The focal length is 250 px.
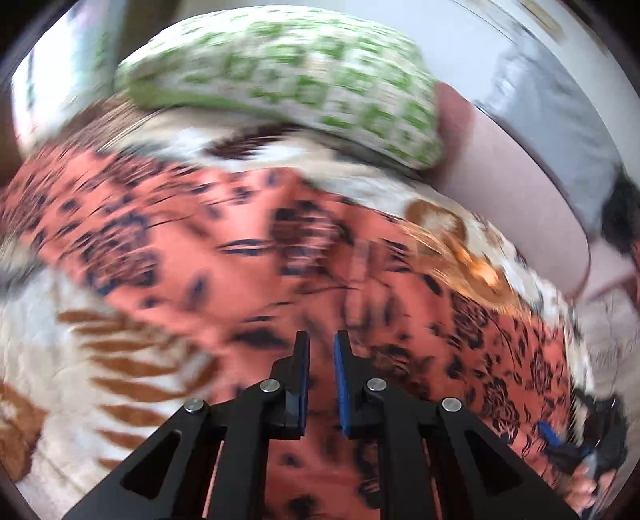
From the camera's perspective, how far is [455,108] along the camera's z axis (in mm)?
371

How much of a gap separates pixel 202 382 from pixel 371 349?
108 mm

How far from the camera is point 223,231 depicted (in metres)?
0.163

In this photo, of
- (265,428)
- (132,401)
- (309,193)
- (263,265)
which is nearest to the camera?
(265,428)

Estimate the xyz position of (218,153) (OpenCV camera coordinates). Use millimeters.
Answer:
(-112, -136, 234)

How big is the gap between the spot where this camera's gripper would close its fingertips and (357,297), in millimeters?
58

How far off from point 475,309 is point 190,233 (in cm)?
28.3

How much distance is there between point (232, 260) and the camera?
5.99 inches

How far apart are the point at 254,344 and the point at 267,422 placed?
6.4cm

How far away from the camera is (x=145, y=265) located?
0.130m

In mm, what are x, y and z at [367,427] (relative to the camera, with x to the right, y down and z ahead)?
(15, 47, 63)

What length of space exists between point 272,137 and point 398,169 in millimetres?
199

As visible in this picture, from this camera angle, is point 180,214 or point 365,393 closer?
point 365,393

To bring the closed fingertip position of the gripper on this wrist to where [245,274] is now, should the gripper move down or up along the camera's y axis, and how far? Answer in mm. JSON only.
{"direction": "up", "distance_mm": 35}

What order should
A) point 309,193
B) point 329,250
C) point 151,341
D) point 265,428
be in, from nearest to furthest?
point 265,428 < point 151,341 < point 329,250 < point 309,193

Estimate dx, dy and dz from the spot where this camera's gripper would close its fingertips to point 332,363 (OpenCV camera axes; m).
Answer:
(0.008, 0.019, 0.010)

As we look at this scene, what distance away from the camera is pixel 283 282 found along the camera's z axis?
15.7cm

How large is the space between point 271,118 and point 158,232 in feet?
0.781

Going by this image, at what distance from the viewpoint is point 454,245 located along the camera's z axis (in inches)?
11.19

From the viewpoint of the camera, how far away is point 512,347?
0.754 feet

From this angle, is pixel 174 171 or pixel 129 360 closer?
pixel 129 360

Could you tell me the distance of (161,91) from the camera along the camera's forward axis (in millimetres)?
214

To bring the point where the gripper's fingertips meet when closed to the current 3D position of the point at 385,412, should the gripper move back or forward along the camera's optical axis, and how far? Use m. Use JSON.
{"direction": "back", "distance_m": 0.068}

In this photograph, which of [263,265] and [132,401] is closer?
[132,401]

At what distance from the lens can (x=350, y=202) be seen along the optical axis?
9.25 inches

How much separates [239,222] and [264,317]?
0.075 m

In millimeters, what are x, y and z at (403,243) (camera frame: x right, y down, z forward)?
(84, -32, 234)
